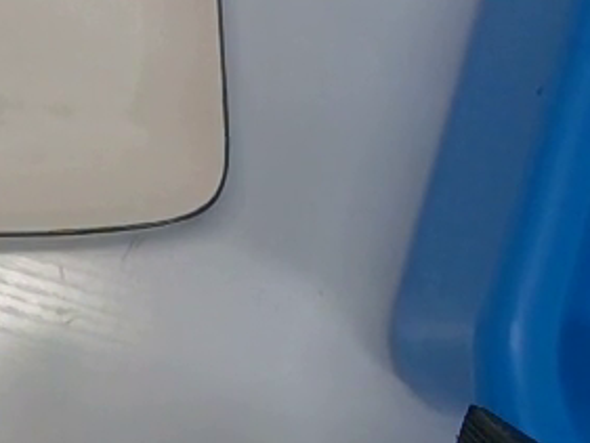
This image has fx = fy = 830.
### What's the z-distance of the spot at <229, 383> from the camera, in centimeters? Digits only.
31.9

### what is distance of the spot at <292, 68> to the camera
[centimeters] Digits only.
34.6

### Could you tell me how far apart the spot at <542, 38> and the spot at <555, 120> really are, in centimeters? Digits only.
4.2

